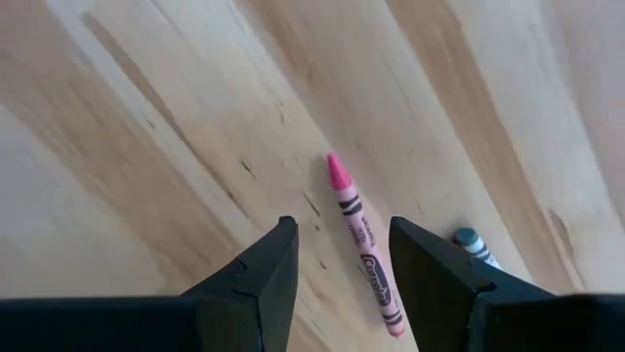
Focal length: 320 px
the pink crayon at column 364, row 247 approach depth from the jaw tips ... 2.3 centimeters
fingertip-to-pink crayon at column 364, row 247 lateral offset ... Right 1.0 centimeters
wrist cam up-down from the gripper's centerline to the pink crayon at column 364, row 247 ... Down 2.2 centimeters
